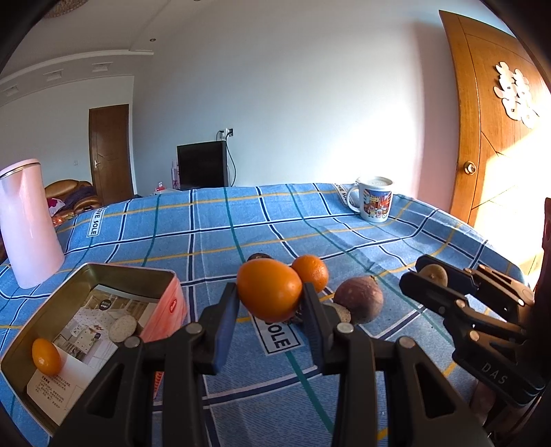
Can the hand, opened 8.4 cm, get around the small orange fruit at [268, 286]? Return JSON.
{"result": true}
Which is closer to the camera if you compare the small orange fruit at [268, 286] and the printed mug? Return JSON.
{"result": "small orange fruit"}
